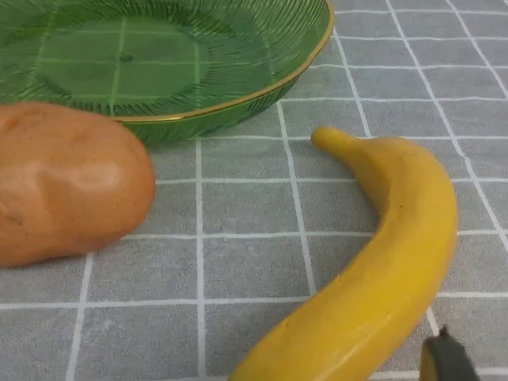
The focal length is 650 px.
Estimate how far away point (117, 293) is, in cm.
27.6
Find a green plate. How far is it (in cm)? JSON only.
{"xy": [110, 35], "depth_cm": 43.8}
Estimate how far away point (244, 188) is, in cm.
33.0
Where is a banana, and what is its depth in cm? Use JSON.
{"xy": [363, 294], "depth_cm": 22.8}
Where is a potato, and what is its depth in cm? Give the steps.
Position in the image: (34, 182)
Opposite edges: (18, 103), (48, 259)
Apparent span = sqrt((48 - 18)^2 + (259 - 103)^2) = 159 px
Actual span ≈ 6.4 cm
Depth = focal length * actual span / apparent span = 650 * 6.4 / 159 = 26.2 cm
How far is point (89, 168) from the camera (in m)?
0.249
